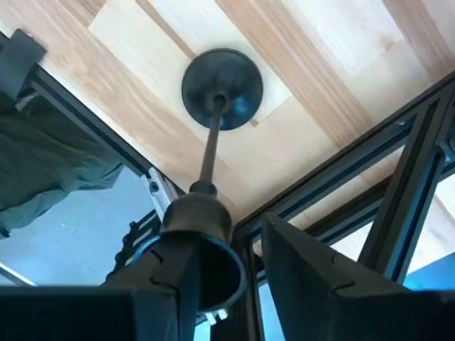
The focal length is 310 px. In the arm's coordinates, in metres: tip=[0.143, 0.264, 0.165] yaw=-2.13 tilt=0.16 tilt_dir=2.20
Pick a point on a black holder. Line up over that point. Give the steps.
Black holder: at (221, 87)
Where the gripper would land: (234, 225)
Offset right in the picture ≈ -0.009 m
Offset up in the picture ≈ 0.010 m
Picture right, in the arm's axes = (cos(yaw), sin(yaw)) = (cos(-2.13), sin(-2.13)) = (-0.531, -0.848)
Picture up, in the arm's axes = (-sin(yaw), cos(yaw)) = (0.848, -0.531)
Move = offset right * picture right + offset up * picture up = -0.009 * (-0.531, -0.848) + 0.010 * (0.848, -0.531) = (0.013, 0.002) m
New position = tip + move = (0.143, 0.264) + (0.013, 0.002) = (0.156, 0.266) m
Length of the move = sqrt(0.013^2 + 0.002^2) = 0.013 m
Lined up before moving (within 0.02 m)? 0.013 < 0.02, so yes
